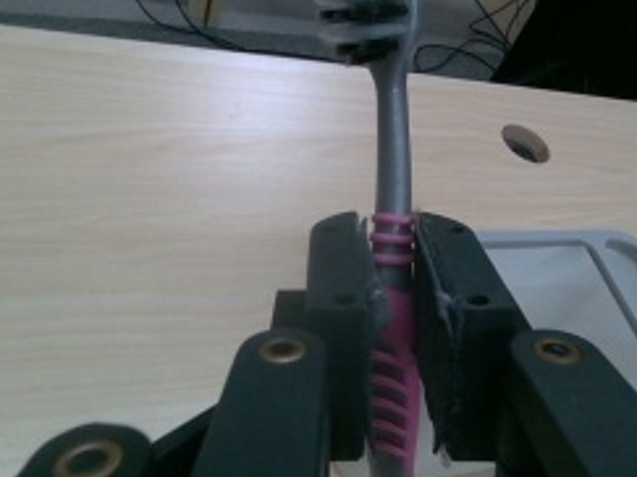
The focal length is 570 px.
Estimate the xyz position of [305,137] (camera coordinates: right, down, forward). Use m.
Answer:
(-0.009, -0.074, 0.418)

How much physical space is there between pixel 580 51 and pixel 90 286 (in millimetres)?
1431

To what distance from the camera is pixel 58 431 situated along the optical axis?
25.2 cm

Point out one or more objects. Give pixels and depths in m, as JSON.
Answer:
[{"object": "container", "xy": [617, 305], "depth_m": 0.253}, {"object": "toothbrush", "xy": [394, 187], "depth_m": 0.099}]

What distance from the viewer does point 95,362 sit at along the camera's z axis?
0.901 ft

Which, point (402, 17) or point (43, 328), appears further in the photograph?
point (43, 328)

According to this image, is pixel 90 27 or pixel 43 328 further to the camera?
pixel 90 27

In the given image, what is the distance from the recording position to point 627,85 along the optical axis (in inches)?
50.52

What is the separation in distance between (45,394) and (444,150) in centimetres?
33.3

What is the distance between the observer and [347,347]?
0.078 metres

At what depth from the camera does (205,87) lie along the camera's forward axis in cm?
41.8

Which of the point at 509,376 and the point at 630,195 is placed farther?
the point at 630,195

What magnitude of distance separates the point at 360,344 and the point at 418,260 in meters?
0.023

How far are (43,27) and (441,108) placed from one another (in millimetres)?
1162

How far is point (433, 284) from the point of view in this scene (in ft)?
0.278

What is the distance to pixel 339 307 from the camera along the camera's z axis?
77 millimetres

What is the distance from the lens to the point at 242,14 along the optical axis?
1593mm

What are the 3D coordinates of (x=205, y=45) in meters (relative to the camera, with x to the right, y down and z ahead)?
(-0.288, -0.494, 1.453)
